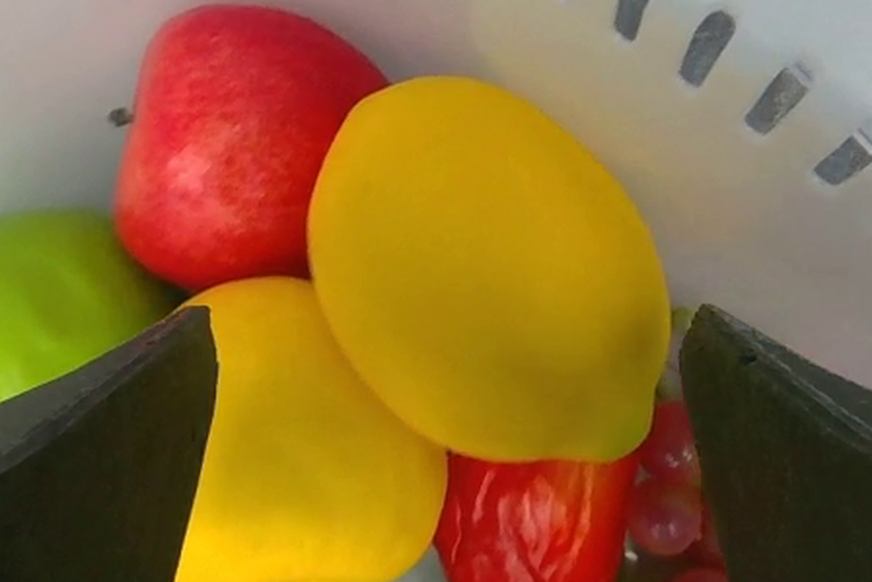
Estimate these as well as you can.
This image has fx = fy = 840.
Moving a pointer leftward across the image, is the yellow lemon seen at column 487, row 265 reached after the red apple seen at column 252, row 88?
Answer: No
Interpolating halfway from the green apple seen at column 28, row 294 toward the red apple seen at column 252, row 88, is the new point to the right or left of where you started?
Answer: Right
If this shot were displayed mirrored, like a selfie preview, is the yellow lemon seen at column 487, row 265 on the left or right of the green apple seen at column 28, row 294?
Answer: Left
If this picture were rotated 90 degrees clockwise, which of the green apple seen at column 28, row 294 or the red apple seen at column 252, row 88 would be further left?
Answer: The green apple
